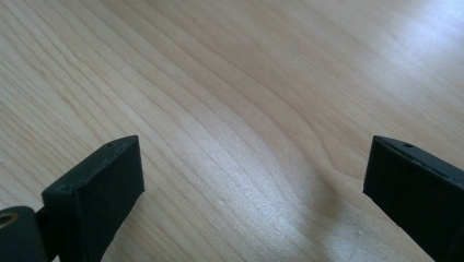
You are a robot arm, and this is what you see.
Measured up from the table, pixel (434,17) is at 0.0 centimetres.
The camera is 10.7 centimetres above the table.
